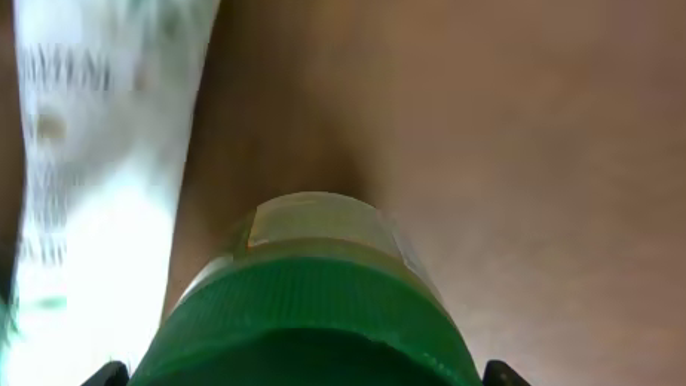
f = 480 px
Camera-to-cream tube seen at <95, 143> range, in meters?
0.127
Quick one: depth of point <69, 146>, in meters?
0.122
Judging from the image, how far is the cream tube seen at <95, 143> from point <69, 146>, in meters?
0.007
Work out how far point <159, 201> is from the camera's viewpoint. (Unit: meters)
0.153
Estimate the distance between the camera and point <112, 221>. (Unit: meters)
0.138
